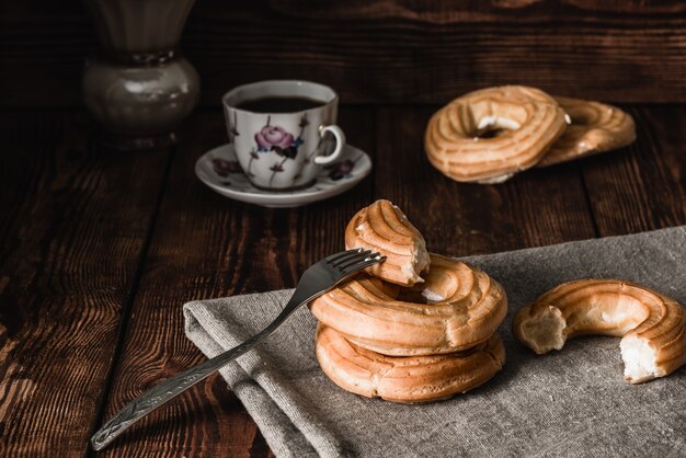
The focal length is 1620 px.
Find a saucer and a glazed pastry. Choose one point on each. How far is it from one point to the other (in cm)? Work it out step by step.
Saucer: pixel (243, 191), depth: about 106.8 cm
Glazed pastry: pixel (418, 310), depth: about 79.2 cm
Difference across the image: about 12.1 cm
Depth difference = 106.8 - 79.2 = 27.6 cm
Straight-line distance = sqrt(difference across the image^2 + depth difference^2) = sqrt(12.1^2 + 27.6^2) = 30.1 cm
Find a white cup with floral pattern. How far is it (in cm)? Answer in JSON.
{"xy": [283, 133], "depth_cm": 105.2}
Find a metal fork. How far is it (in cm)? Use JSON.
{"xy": [201, 371], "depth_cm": 80.0}
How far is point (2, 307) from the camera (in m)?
0.93
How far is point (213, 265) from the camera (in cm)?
98.1
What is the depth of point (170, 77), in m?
1.14
